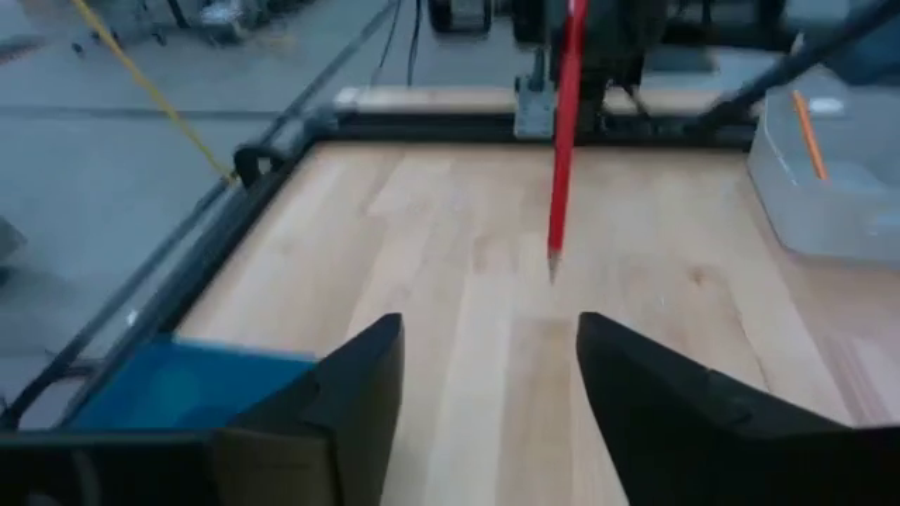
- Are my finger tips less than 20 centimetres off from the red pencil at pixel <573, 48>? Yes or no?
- yes
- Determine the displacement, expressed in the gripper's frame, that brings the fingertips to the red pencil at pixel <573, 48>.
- right by 3.8 centimetres, up by 7.2 centimetres, forward by 10.5 centimetres
